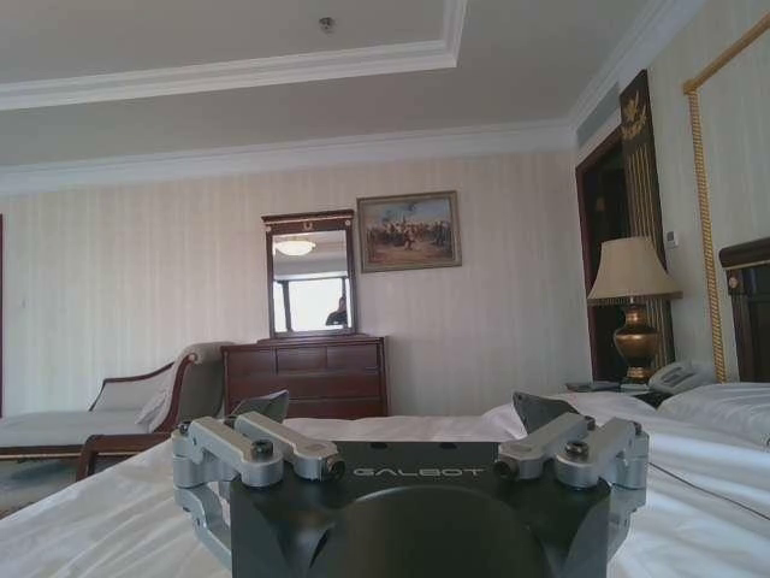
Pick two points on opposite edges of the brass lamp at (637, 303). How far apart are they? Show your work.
Actual size ≈ 56.6 cm
Edges: (607, 241), (658, 346)
Apparent size = √((658 − 607)² + (346 − 241)²) = 117 px
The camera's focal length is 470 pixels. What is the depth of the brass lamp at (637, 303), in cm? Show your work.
Distance = focal length × actual size ÷ apparent size = 470 × 56.6 ÷ 117 = 227.4 cm
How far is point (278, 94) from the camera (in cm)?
301.6
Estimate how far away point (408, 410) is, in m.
3.63
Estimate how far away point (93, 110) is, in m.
3.05
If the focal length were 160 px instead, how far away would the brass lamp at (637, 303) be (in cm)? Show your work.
Distance = focal length × actual size ÷ apparent size = 160 × 56.6 ÷ 117 = 77.4 cm
